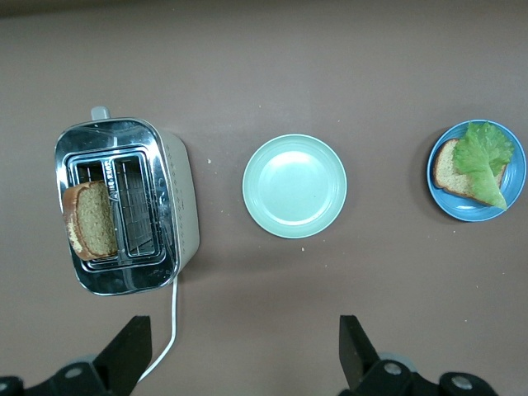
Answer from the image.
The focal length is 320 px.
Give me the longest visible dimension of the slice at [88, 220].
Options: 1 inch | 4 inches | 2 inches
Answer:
4 inches
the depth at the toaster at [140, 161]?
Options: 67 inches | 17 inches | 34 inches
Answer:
17 inches
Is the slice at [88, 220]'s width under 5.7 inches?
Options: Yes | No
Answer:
Yes
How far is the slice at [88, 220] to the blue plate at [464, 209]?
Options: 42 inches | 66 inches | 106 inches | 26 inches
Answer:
26 inches
